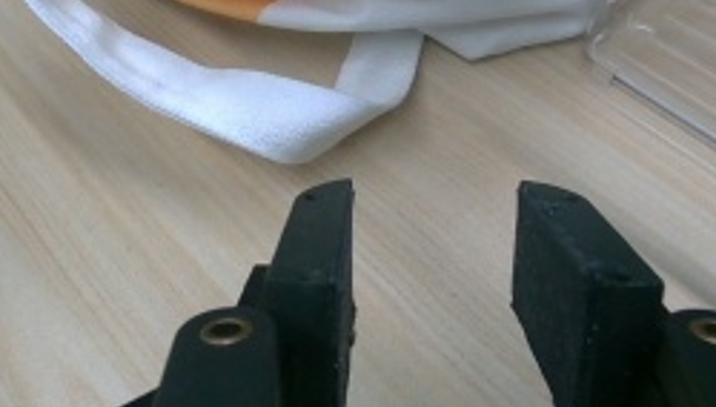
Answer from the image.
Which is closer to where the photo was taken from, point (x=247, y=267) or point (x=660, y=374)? point (x=660, y=374)
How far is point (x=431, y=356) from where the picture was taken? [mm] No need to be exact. 150
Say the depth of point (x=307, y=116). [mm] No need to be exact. 160
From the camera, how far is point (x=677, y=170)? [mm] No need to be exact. 162
